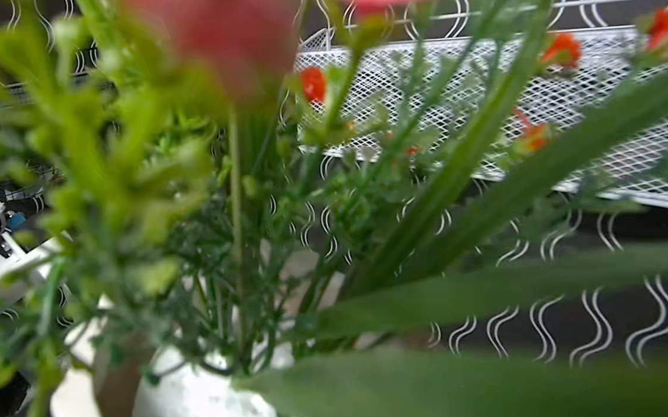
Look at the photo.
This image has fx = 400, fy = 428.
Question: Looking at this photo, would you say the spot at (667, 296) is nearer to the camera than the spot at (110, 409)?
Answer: No.

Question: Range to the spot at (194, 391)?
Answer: 9.3 cm.

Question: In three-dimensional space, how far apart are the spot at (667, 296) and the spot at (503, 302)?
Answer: 51.0 cm.

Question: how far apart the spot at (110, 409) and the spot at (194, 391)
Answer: 1.9 cm.

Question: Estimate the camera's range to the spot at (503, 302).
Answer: 7.9 cm.

